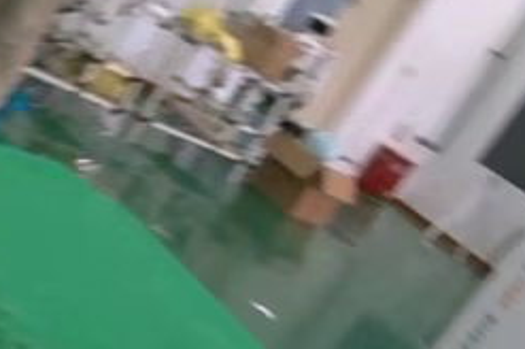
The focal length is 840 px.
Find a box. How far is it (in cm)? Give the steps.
Location: (309, 190)
Edges: (266, 158), (338, 208)
Size in the image = sqrt((338 - 266)^2 + (208 - 158)^2) = 88 px
Actual size: about 59.6 cm
Distance from the camera = focal length * actual size / size in the image = 840 * 59.6 / 88 = 568.9 cm
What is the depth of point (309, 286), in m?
4.275
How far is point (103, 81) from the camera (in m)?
4.652
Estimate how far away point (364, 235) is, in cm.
610.0
